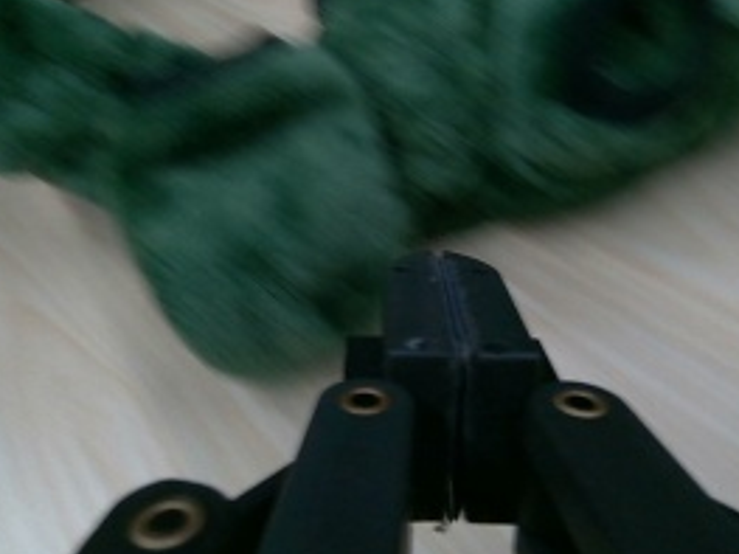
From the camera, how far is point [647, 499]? 5.4 centimeters
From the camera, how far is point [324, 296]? 16.0 centimeters
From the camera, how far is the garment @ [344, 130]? 16.3 centimeters
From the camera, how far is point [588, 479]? 5.7 centimeters
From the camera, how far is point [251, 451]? 16.5 centimeters
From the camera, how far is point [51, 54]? 17.4 centimeters
